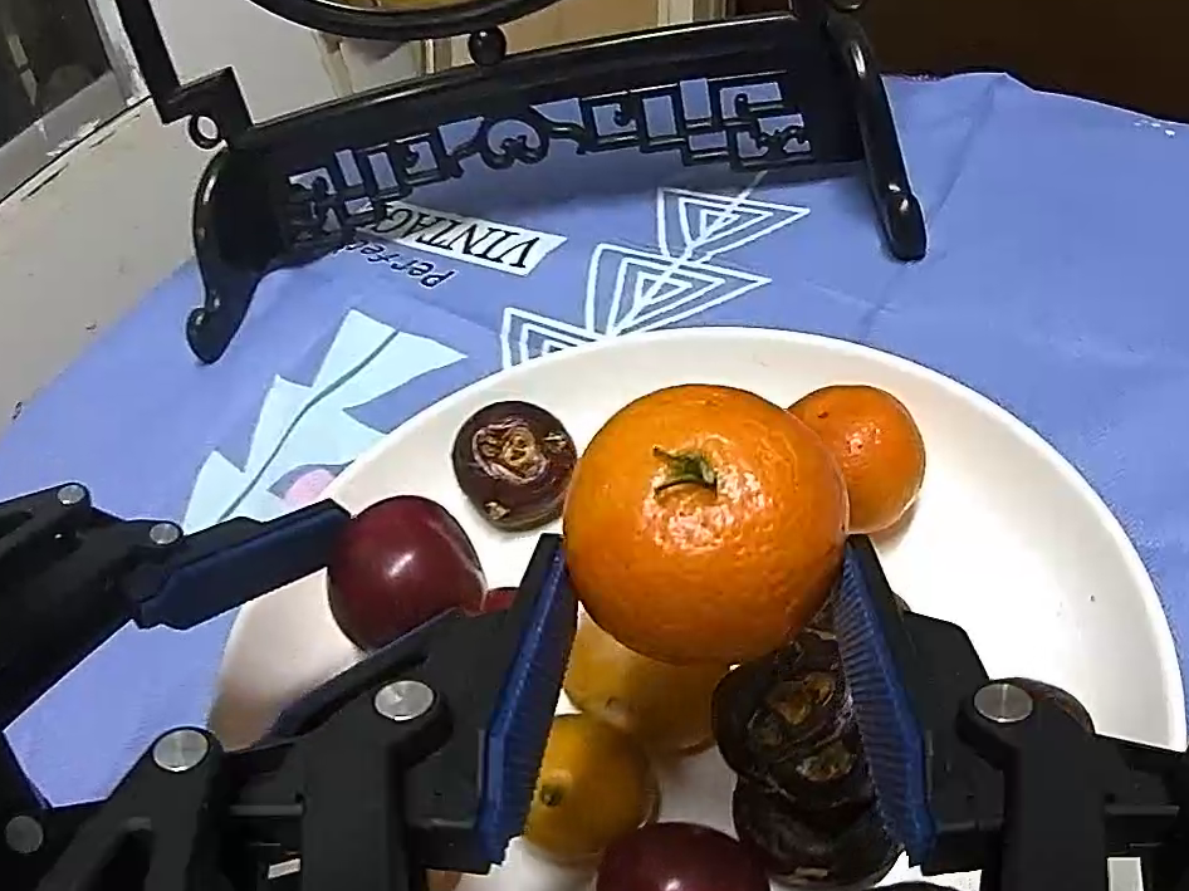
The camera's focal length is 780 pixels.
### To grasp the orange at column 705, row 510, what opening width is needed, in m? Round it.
0.04 m, roughly.

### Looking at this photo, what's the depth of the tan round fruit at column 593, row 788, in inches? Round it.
The tan round fruit at column 593, row 788 sits about 6 in away.

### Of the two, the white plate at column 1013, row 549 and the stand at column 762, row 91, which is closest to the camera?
Looks like the white plate.

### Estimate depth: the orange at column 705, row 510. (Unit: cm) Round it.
It's roughly 10 cm from the lens.

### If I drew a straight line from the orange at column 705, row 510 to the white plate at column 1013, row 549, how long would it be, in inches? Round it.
approx 5 in

